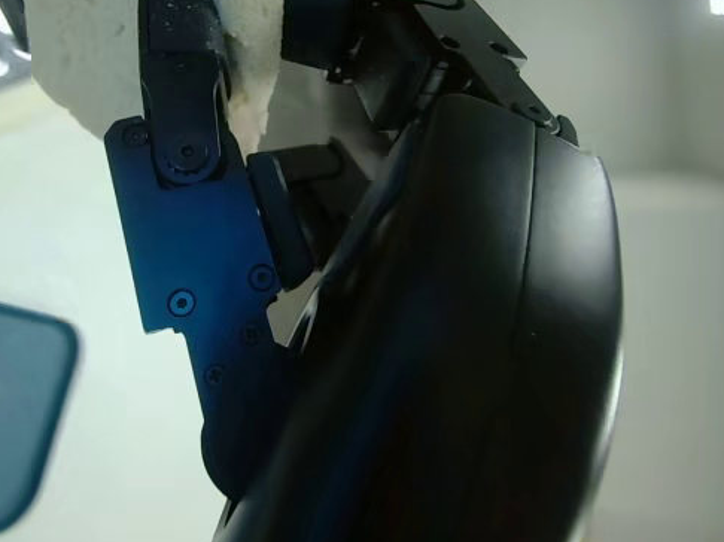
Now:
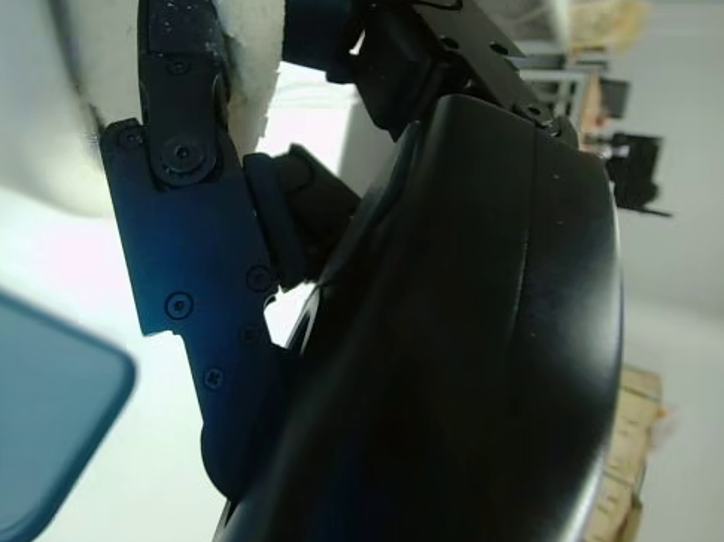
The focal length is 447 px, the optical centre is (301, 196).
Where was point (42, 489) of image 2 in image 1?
[20, 468]
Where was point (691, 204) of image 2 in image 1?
[546, 87]
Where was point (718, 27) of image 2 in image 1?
out of view
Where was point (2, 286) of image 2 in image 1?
out of view
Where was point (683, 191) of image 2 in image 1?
[536, 78]
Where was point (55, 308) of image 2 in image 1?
out of view
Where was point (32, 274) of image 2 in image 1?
out of view
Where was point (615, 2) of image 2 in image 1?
out of view
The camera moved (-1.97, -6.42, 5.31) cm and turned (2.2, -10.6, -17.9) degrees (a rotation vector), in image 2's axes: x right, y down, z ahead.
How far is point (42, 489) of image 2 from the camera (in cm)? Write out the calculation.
In image 1: (20, 468)
Lens distortion: small
Corrected for the turn = (20, 468) rotated by (-2.2, 10.6, 17.9) degrees = (56, 382)
Parallax in y = 382 − 489 = -107 px
Pixels from centre = 382 − 196 = 186 px
Depth = (focal length × move down − pixels from centre × move ahead) / parallax = (447 × (-6.42) − 186 × 5.31) / (-107) = (-2869.74 − 987.66) / (-107) = -3857.4 / (-107) = 36.1 cm
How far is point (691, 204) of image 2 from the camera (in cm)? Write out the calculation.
In image 1: (546, 87)
Lens distortion: small
Corrected for the turn = (546, 87) rotated by (-2.2, 10.6, 17.9) degrees = (687, 196)
Parallax in y = 196 − 204 = -8 px, too small to triangulate
Depth ≈ 346.7 cm
